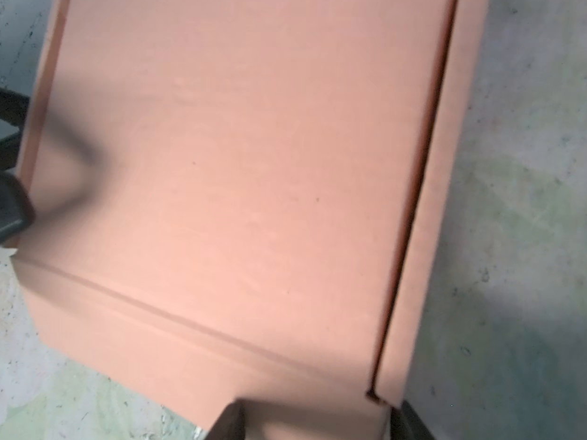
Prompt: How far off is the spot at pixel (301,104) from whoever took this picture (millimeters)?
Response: 86 millimeters

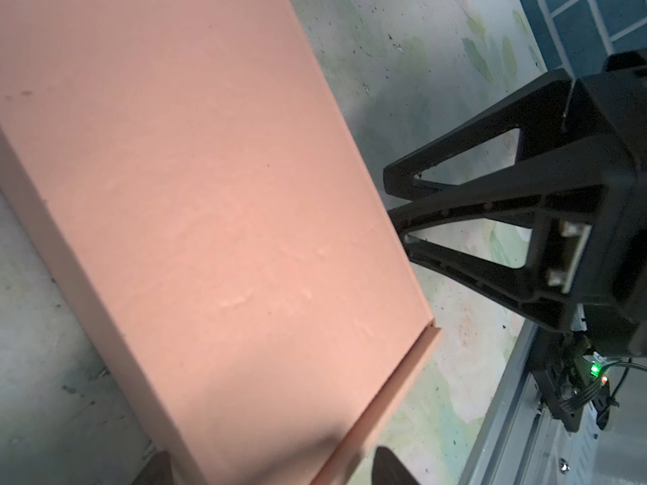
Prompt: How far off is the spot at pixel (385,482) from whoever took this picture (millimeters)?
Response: 80 millimeters

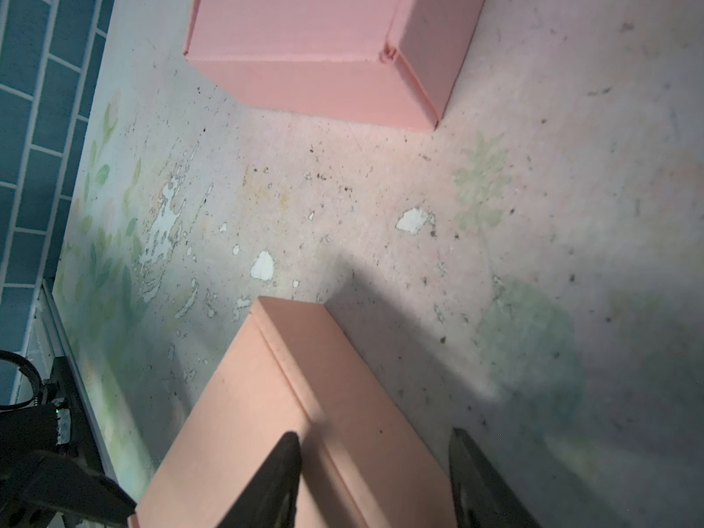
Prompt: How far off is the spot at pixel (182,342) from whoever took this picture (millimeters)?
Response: 238 millimeters

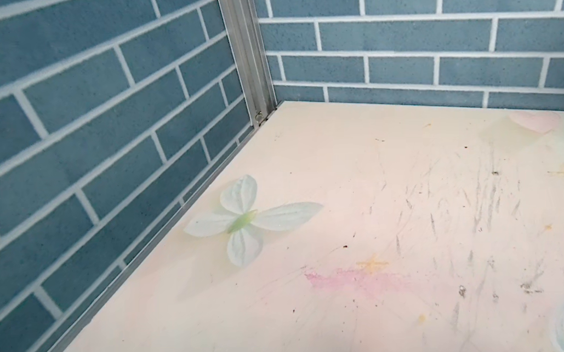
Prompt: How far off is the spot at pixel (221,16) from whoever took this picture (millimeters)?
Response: 503 millimeters

